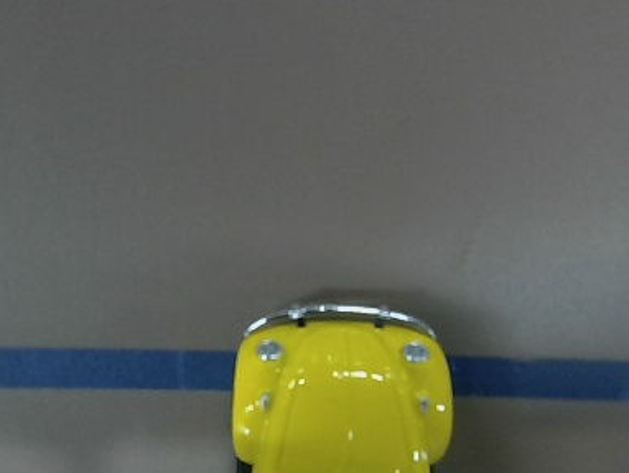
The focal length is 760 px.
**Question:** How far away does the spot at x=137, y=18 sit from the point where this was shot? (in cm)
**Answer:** 17.3 centimeters.

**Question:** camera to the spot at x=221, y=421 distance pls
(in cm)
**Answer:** 18.2 centimeters.

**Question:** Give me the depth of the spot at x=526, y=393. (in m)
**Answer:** 0.185 meters.

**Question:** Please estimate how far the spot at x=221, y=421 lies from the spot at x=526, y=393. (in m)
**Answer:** 0.074 meters.

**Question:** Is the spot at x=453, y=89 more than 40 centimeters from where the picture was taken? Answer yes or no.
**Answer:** No.

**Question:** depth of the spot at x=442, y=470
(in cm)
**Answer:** 18.6 centimeters.

